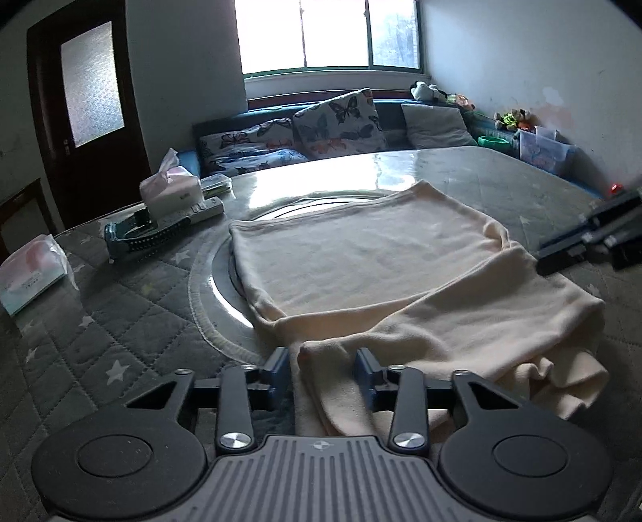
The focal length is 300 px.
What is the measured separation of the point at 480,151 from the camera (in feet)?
2.186

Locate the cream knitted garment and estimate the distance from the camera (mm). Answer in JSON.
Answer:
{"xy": [361, 257], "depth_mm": 283}

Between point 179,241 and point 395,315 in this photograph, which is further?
point 179,241

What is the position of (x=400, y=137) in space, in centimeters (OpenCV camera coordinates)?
(61.1, -113.8, 209.4)

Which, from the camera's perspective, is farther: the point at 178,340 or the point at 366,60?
the point at 366,60

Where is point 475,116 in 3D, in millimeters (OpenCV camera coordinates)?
(1405, -1526, 2175)

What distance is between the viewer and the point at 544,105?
1536 mm

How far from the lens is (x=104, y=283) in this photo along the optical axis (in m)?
0.284

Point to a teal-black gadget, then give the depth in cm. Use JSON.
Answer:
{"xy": [144, 237], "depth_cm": 32.3}

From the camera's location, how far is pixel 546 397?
13.3 cm

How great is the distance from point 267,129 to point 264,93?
2.880ft

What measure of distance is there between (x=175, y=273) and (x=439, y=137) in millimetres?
2317

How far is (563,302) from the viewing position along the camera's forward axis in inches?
6.97

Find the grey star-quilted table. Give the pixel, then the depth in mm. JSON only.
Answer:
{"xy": [100, 353], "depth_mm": 199}

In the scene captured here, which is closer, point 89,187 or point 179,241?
point 179,241

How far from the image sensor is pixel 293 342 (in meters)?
0.187

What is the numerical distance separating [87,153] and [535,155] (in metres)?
3.408

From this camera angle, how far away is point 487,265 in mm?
214

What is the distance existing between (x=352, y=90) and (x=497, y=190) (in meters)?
2.694

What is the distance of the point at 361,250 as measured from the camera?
29.4 cm
